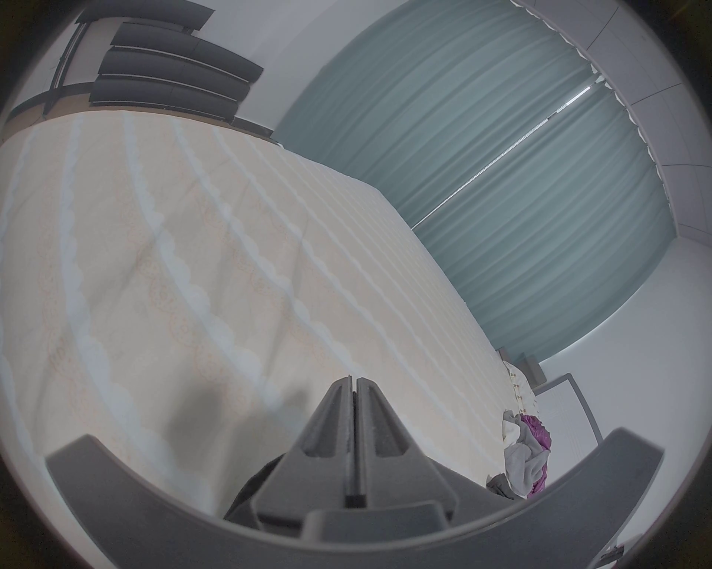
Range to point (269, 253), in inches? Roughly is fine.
The camera is 8 inches from point (269, 253).
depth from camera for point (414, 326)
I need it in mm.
Roughly 353 millimeters from the viewpoint.
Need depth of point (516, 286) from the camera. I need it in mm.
Roughly 1222 millimeters from the viewpoint.
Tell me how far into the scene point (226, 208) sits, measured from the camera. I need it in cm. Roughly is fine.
Point (226, 208) sits about 18 centimeters away.
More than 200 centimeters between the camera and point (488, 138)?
no
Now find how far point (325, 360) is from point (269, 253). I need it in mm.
123 millimeters or so.
